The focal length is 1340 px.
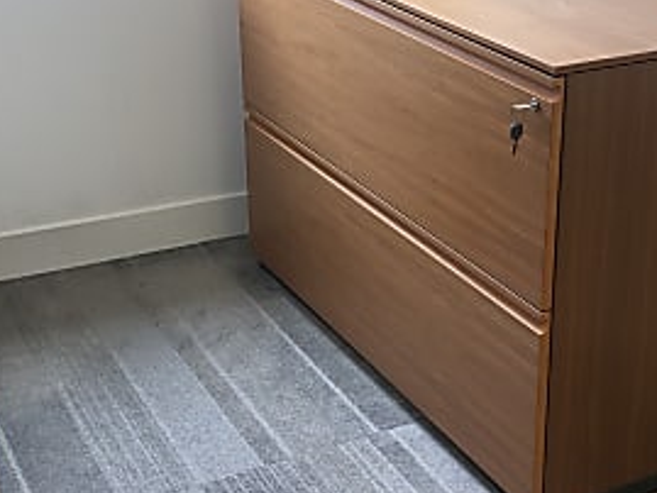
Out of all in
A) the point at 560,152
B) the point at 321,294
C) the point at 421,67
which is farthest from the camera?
the point at 321,294

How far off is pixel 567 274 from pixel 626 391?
0.94ft

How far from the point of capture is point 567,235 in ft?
6.73

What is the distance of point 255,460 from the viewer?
2540mm

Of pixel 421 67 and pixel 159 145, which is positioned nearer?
pixel 421 67

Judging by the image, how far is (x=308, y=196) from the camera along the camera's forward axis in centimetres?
292

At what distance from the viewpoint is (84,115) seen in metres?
3.25

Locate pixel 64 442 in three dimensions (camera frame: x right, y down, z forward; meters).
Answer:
(-0.50, 0.38, 2.62)

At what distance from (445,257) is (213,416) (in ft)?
2.02

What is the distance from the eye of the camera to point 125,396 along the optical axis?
277 cm

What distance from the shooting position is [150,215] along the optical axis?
340cm

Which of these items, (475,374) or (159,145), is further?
(159,145)

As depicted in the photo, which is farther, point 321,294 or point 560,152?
point 321,294

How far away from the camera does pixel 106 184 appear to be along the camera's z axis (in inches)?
131

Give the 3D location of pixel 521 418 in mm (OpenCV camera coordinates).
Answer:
(324, 290, 2233)

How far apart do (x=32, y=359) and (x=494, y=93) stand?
130 centimetres

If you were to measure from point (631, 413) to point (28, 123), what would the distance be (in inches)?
64.5

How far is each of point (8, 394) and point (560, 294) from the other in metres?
1.25

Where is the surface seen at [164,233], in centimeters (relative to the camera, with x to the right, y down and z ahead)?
(-41, -3, 344)

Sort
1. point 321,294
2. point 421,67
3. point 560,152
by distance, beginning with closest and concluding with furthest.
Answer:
point 560,152
point 421,67
point 321,294

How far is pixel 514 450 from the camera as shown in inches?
89.7

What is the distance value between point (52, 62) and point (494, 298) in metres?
1.40

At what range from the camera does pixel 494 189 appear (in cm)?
218
